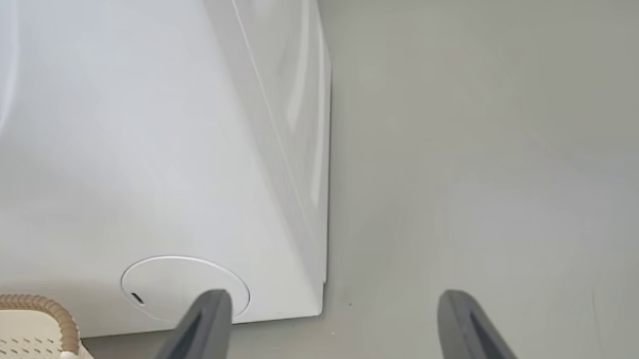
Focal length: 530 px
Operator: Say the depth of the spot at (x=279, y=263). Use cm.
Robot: 38.7 cm
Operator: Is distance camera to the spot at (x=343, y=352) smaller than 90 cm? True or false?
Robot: True
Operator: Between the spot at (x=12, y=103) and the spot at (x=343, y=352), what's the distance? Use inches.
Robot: 11.9 in
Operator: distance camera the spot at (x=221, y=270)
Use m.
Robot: 0.395 m
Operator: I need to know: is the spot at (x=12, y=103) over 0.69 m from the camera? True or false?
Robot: False
